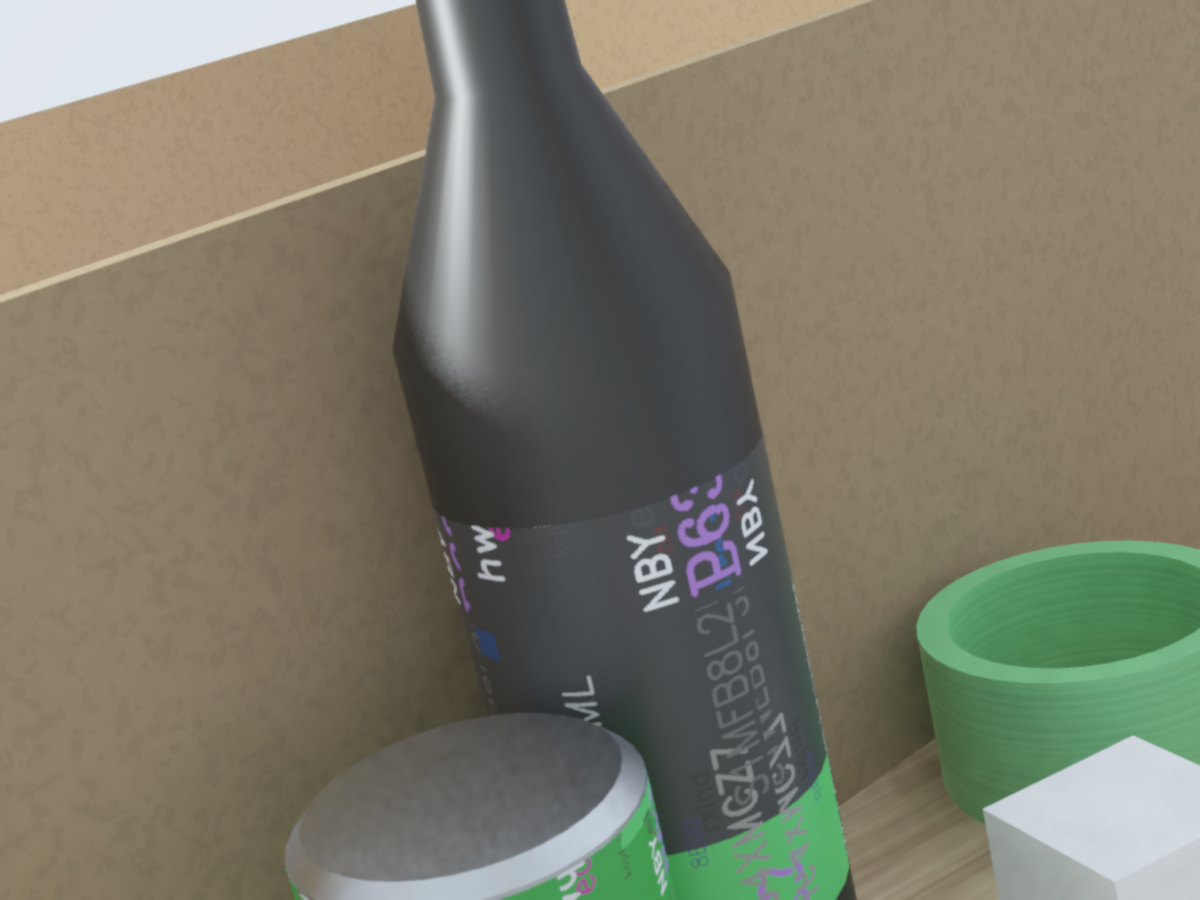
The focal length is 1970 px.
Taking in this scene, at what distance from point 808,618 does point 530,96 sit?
21.2 cm

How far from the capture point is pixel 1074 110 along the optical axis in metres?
0.621

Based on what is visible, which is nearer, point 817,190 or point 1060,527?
point 817,190

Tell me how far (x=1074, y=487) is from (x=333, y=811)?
32.5cm

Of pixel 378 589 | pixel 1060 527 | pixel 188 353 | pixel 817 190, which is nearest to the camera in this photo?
pixel 188 353

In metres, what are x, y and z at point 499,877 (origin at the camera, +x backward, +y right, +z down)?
(-0.362, -0.018, 0.078)

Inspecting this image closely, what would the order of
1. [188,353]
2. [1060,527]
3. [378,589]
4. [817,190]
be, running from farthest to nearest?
[1060,527] > [817,190] > [378,589] > [188,353]

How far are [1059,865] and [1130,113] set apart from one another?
0.290m

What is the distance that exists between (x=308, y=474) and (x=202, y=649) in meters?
0.046

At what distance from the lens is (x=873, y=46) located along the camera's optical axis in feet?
1.829

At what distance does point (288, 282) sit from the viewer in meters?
0.439

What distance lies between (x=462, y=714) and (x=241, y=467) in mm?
89

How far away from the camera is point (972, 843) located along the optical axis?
543 millimetres

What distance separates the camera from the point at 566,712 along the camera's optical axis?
1.398 ft

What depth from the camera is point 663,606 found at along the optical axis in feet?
1.365

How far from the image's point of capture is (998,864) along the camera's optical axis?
47.1cm

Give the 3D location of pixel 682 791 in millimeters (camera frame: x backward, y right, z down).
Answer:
(-428, 18, 74)

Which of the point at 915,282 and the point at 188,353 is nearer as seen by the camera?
the point at 188,353

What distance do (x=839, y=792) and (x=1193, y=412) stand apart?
20.4cm

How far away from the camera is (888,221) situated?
1.866 ft

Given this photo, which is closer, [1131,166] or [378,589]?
[378,589]

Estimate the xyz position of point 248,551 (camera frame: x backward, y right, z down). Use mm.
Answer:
(-439, -78, 23)

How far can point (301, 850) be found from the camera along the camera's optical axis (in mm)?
385
